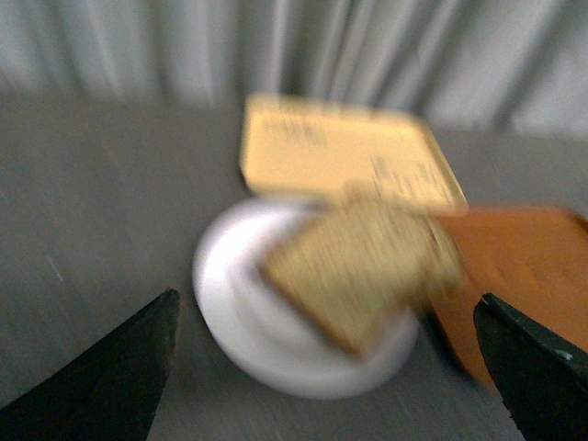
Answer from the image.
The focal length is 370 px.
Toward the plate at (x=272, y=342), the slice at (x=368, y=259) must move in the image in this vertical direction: down.
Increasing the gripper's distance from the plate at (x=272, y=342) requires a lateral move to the right.
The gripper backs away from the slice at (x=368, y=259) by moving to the left.
